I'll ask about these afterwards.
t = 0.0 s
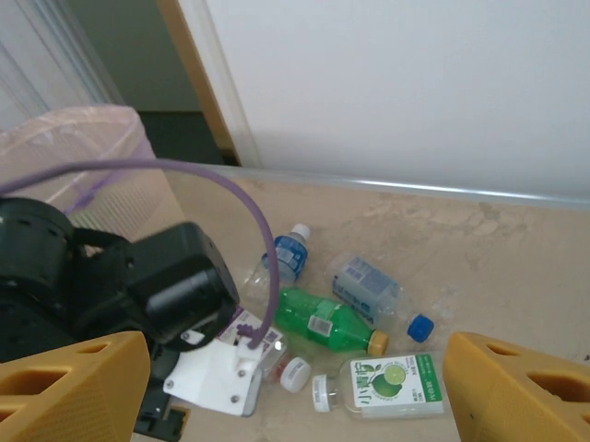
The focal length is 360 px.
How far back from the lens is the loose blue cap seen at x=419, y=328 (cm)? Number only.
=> 44.5
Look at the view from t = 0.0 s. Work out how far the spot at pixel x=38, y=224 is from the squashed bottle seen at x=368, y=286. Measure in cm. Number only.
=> 38.2
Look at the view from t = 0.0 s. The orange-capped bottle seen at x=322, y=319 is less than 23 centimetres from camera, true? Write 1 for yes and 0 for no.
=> 0
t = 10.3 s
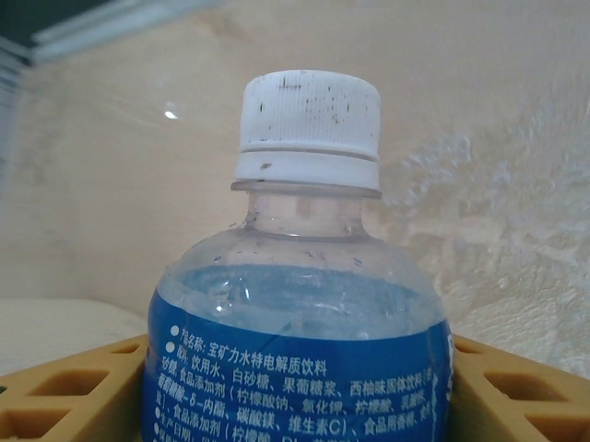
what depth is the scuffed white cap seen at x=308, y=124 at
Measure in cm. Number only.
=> 6.7
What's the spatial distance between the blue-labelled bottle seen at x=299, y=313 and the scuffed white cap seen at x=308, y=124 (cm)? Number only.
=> 3.4
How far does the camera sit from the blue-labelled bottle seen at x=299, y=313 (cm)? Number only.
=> 5.4
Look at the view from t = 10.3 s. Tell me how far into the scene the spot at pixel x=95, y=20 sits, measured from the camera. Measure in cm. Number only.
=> 37.0
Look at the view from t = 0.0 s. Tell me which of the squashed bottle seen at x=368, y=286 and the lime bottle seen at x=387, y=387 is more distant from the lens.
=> squashed bottle
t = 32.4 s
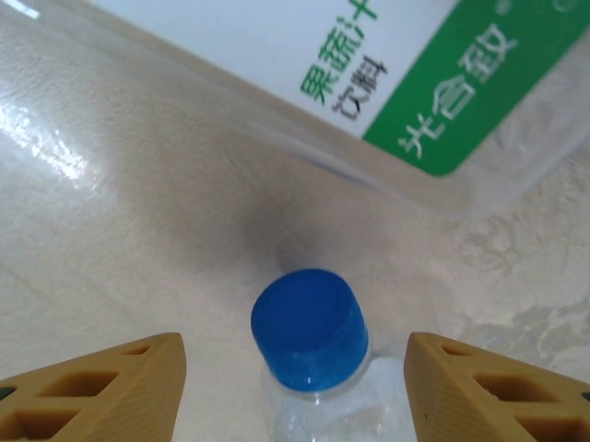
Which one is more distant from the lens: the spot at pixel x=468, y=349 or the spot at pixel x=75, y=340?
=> spot at pixel x=75, y=340
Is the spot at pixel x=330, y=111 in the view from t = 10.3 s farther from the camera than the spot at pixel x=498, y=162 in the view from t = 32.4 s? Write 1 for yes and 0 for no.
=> 0
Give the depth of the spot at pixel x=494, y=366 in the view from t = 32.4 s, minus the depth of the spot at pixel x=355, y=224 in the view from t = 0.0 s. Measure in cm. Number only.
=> -57.6
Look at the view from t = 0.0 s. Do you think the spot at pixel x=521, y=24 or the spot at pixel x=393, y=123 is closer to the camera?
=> spot at pixel x=521, y=24
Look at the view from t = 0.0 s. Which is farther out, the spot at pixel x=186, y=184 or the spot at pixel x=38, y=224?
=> spot at pixel x=186, y=184
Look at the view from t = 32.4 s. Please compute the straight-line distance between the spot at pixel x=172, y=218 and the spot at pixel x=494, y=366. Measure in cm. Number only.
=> 8.4
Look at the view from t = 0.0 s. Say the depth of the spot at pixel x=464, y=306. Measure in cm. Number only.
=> 49.1
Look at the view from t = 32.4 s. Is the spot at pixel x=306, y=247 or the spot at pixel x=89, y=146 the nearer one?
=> spot at pixel x=89, y=146
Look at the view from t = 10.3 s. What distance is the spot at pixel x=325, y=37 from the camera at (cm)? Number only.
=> 22.0
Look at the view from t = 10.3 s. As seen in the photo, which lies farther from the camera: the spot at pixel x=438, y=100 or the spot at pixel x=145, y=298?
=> spot at pixel x=145, y=298
